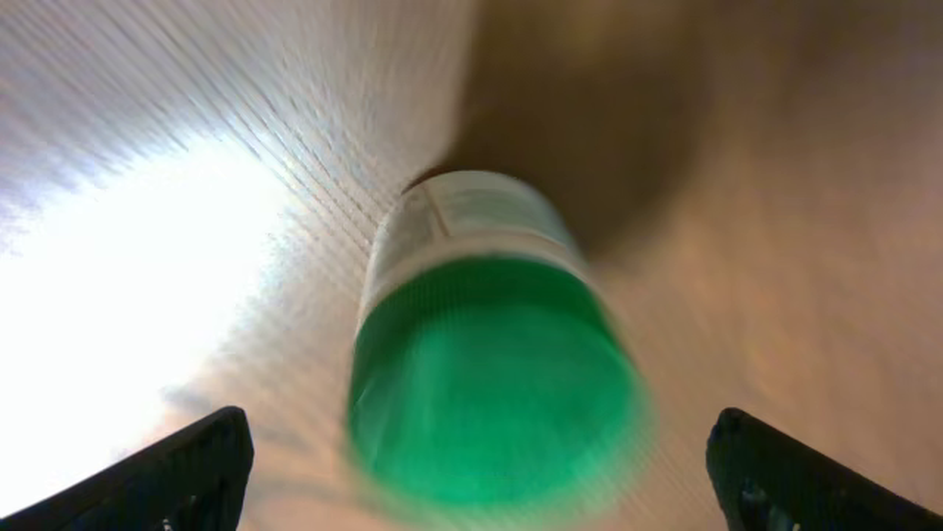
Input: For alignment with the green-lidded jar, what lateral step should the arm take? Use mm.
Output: Right: 6 millimetres.
